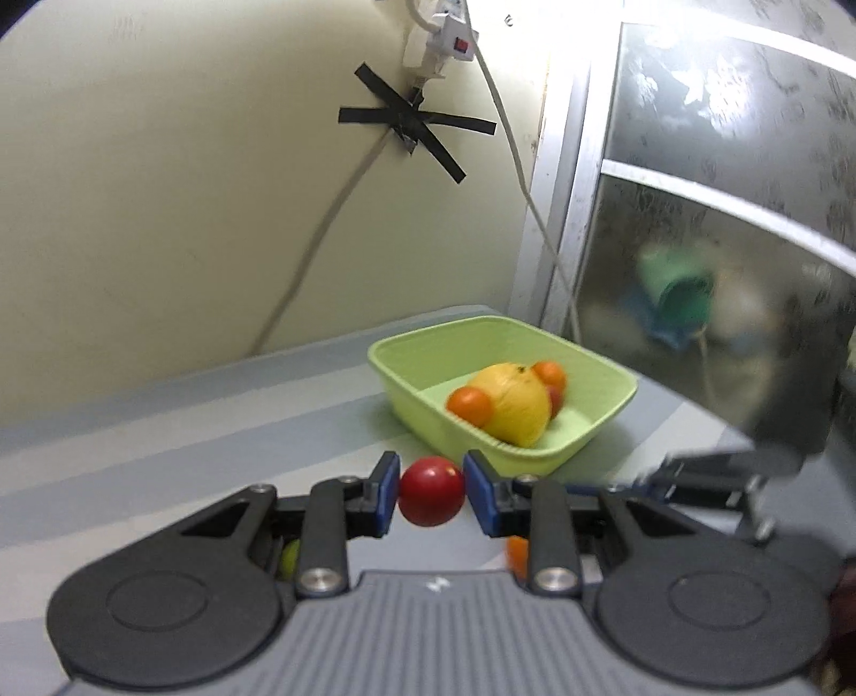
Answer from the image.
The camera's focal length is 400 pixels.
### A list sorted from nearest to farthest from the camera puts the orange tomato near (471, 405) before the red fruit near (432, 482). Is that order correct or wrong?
wrong

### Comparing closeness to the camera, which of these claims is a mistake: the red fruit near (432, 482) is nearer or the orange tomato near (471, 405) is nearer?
the orange tomato is nearer

